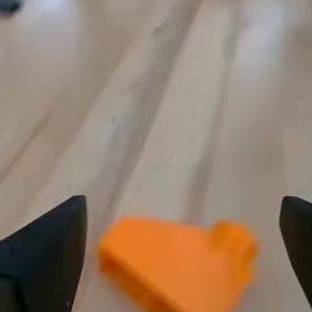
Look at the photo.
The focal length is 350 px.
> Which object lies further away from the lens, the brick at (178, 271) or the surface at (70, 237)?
The brick at (178, 271)
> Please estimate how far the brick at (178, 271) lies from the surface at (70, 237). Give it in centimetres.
About 8.4 centimetres
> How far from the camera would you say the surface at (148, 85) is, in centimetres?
About 28.5 centimetres
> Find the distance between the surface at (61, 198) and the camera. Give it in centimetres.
About 20.6 centimetres
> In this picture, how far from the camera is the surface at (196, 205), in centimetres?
About 21.3 centimetres
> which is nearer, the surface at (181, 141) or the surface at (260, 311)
The surface at (260, 311)
